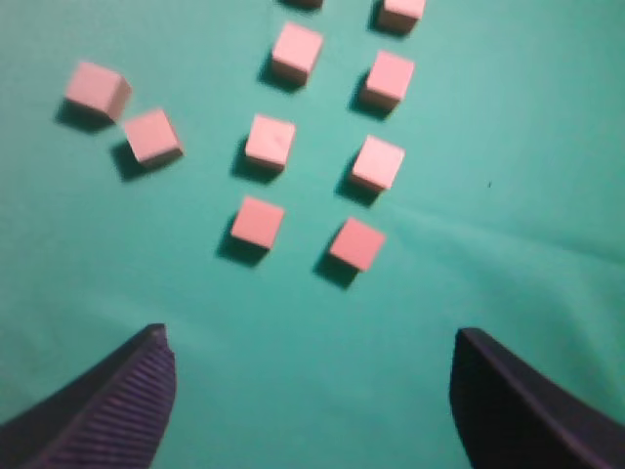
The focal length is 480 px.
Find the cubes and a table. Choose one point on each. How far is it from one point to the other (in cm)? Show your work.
Cubes: at (269, 142), depth ~ 34.5 cm
Table: at (508, 176), depth ~ 39.4 cm
Offset across the image ~ 19.3 cm
Depth offset = 39.4 - 34.5 = 4.9 cm
Straight-line distance = sqrt(offset across the image**2 + depth offset**2) = sqrt(19.3**2 + 4.9**2) = 19.9 cm
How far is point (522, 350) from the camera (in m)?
0.374
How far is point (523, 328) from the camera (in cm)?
37.6
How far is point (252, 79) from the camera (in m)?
0.379
